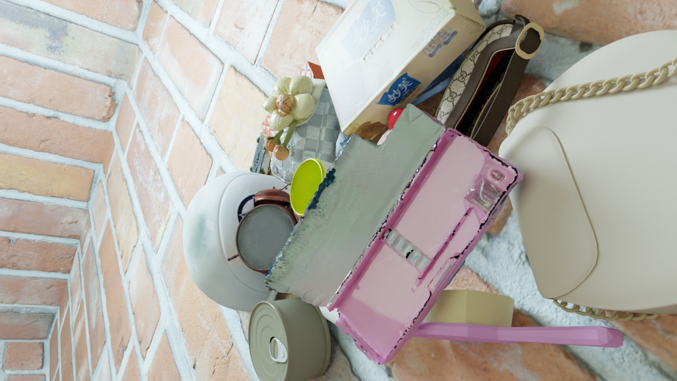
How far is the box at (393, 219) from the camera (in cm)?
46.9
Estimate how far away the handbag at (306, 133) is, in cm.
75.0
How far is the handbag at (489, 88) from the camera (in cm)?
50.5
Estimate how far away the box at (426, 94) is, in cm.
67.3
